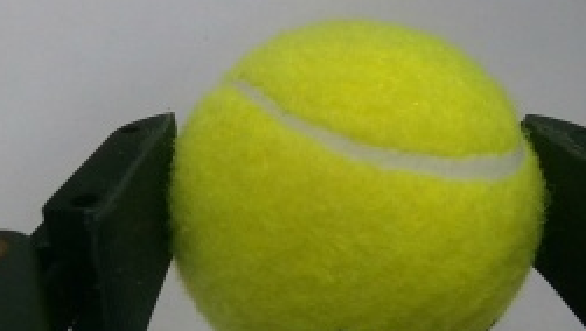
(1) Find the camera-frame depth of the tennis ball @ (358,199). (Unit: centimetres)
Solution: Approx. 7.7 cm.
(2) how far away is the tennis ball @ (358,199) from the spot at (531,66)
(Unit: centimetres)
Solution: Approx. 23.5 cm.
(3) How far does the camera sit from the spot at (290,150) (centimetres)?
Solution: Approx. 8.1 cm.
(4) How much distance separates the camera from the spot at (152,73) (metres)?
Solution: Approx. 0.249 m.
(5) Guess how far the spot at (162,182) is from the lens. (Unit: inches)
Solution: Approx. 3.9 in.
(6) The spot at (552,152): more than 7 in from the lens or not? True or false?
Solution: False.
